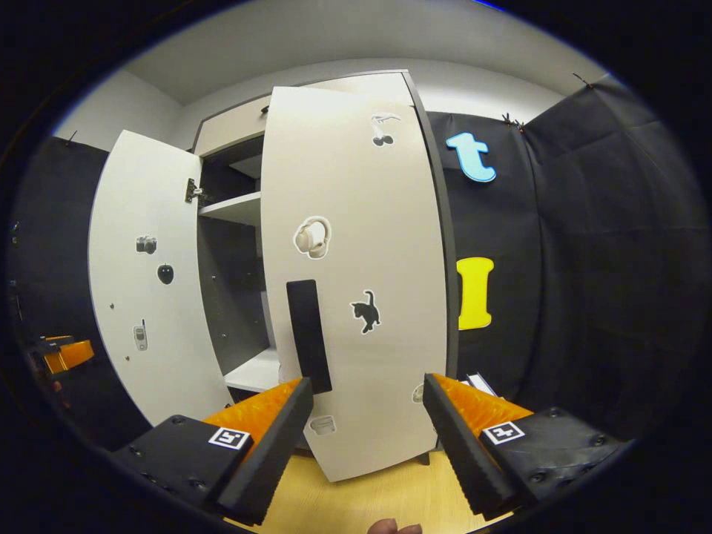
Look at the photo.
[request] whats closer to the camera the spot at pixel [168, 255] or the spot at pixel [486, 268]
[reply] spot at pixel [168, 255]
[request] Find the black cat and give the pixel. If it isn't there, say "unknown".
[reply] [367, 311]
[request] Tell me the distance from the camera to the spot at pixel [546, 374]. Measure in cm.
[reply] 71.7
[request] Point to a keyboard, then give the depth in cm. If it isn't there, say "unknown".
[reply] unknown
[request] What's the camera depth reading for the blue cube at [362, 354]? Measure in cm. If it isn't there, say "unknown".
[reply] unknown
